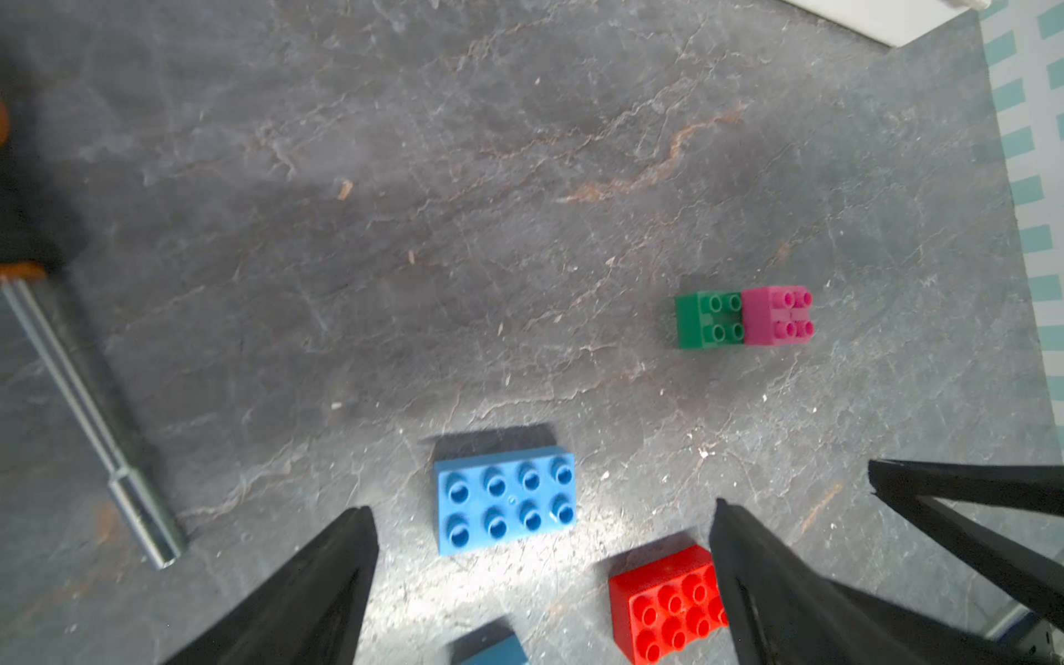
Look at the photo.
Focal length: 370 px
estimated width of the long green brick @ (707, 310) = 0.039 m.
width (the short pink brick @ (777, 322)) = 0.038 m.
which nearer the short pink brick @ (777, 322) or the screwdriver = The screwdriver.
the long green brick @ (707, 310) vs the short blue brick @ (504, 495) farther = The long green brick.
